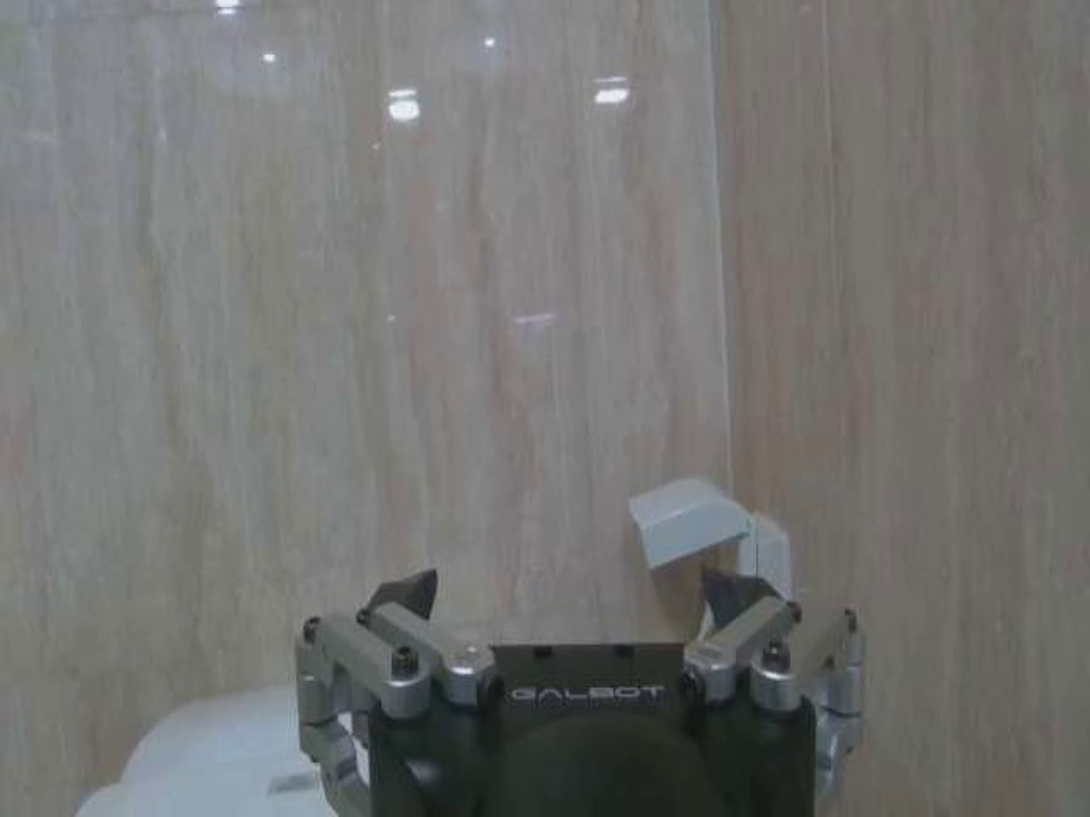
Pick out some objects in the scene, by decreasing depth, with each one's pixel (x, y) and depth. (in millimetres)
1. white toilet paper holder: [683, 518]; 580 mm
2. white toilet: [235, 754]; 503 mm

